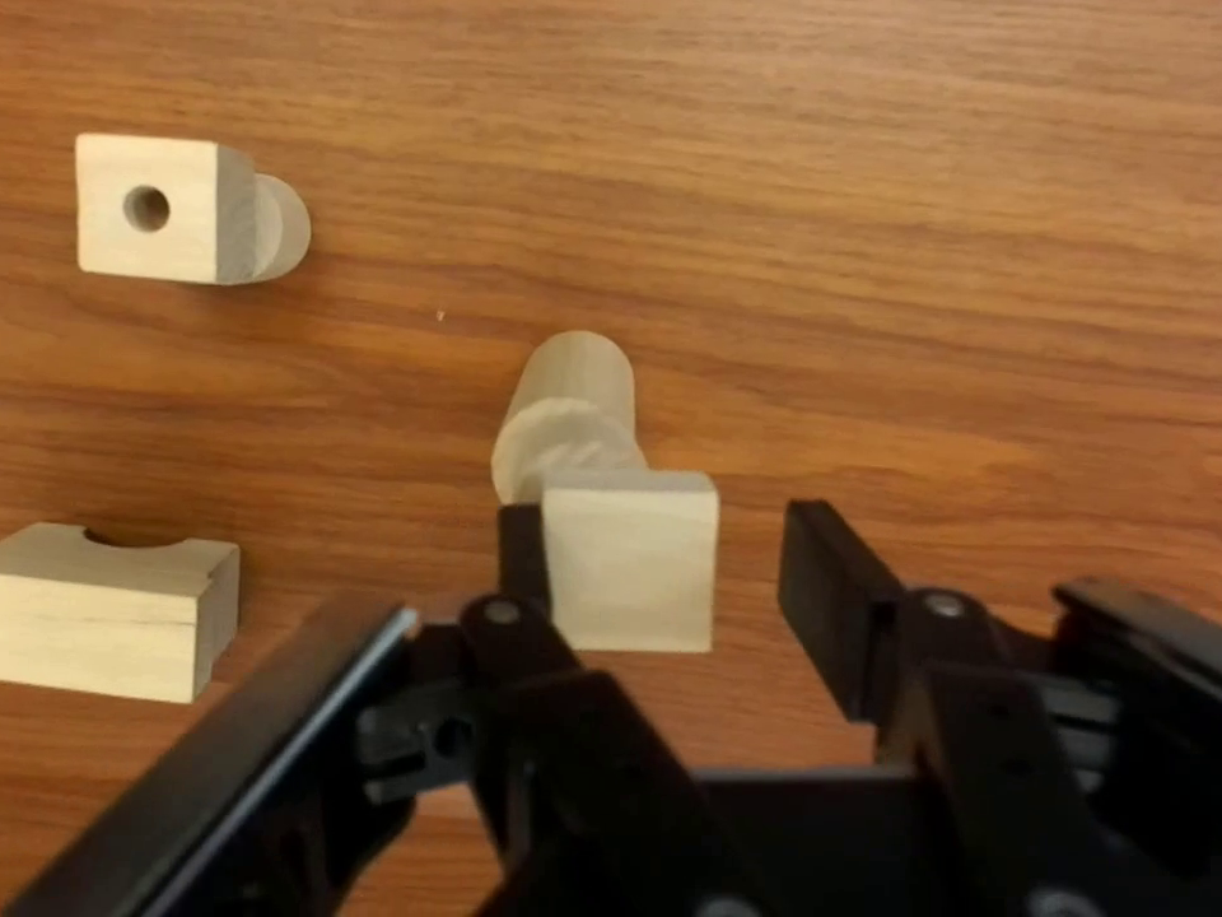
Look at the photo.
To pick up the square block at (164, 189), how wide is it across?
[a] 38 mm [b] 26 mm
a
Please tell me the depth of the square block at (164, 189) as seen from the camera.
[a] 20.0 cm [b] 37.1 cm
a
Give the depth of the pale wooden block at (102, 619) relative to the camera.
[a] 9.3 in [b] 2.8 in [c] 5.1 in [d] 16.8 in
a
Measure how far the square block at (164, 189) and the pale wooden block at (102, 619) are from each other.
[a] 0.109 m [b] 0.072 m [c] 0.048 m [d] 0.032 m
a
